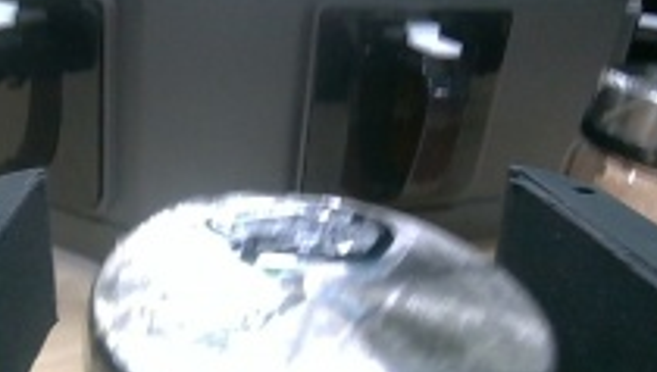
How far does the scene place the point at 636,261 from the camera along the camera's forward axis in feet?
0.273

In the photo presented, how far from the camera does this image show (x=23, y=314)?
0.085 meters

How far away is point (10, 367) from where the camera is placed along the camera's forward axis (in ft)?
0.264

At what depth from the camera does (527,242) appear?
0.335 feet

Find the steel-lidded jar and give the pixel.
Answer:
(320, 348)

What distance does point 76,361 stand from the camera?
192 mm

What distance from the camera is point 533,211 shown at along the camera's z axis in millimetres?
100

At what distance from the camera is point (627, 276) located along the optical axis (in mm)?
83

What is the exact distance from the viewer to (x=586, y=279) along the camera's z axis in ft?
0.295
